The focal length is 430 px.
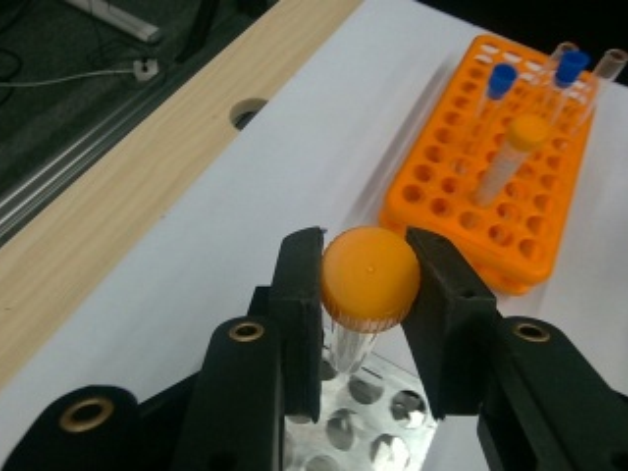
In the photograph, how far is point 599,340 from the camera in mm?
311

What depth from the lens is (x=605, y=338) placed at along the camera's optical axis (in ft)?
1.026

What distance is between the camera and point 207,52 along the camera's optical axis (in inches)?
56.29

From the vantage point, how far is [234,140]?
1.253 ft

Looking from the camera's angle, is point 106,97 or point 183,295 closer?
point 183,295

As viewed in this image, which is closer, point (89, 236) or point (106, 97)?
point (89, 236)

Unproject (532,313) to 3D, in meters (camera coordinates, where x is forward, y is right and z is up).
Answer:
(0.318, 0.166, -0.059)

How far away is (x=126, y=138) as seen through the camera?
0.401 m

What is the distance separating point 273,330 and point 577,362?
47mm

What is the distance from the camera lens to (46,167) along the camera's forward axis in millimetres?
1163

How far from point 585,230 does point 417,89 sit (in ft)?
0.681

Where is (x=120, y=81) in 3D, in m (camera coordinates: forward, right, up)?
(1.350, -0.612, 0.489)

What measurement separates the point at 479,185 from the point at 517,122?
0.200ft

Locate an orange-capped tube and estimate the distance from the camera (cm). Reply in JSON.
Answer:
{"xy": [369, 281], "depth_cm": 8.4}

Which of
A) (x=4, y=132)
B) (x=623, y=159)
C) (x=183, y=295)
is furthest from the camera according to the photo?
(x=4, y=132)

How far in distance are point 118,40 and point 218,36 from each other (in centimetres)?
33.3

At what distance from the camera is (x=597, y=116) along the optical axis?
1.416 ft

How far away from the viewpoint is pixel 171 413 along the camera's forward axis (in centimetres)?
6.5
